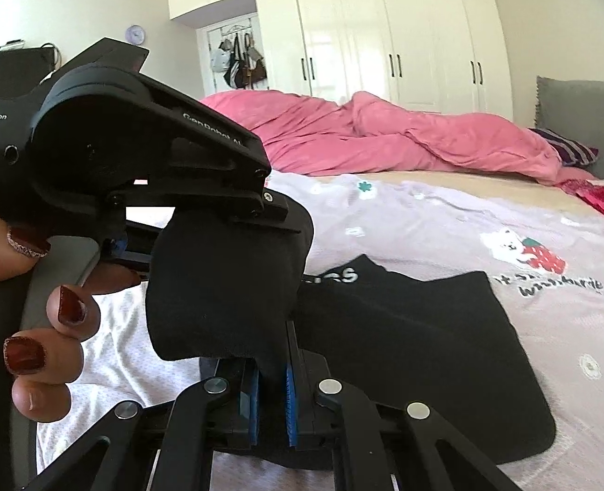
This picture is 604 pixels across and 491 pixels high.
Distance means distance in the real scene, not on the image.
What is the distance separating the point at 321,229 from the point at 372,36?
2505 mm

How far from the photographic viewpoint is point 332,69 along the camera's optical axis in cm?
226.9

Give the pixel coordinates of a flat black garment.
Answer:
(429, 354)

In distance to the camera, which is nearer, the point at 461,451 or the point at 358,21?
the point at 461,451

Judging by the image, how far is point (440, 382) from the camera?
188 millimetres

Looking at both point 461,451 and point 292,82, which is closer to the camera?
point 461,451

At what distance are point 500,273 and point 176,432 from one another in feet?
1.342

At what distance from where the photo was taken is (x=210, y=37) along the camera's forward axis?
2721mm

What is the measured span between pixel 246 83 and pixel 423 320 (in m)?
3.331

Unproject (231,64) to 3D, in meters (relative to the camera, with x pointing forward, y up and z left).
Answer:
(2.805, 2.141, 0.764)

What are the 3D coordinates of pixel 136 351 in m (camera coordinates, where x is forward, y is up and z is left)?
(0.252, -0.112, 0.174)

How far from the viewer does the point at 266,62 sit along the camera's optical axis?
2330 mm

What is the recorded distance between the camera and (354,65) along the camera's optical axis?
2.215m

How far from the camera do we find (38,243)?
5.9cm

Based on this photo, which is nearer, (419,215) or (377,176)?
(419,215)

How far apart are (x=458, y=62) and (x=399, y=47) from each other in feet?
1.908

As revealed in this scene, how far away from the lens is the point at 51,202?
58 mm

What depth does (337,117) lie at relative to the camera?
1184 mm

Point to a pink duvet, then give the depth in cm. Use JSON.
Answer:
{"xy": [391, 139], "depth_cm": 99.0}
